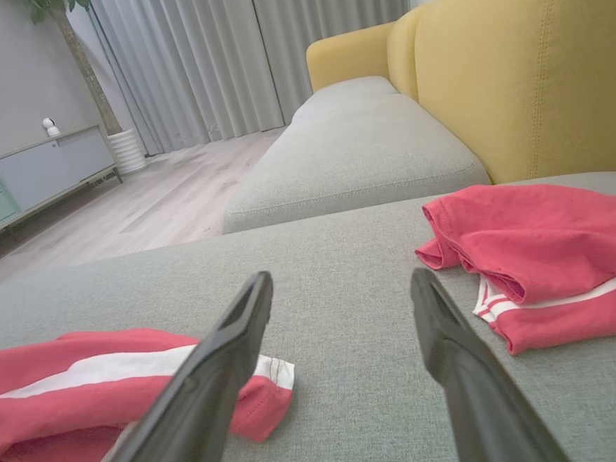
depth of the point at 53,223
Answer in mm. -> 2493 millimetres
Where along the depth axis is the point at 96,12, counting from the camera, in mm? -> 3626 millimetres
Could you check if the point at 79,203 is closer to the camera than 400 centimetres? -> yes
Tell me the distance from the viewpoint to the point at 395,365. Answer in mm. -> 220 millimetres
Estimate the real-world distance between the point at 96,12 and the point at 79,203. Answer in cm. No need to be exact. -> 210 centimetres
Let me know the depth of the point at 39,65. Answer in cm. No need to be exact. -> 299 centimetres
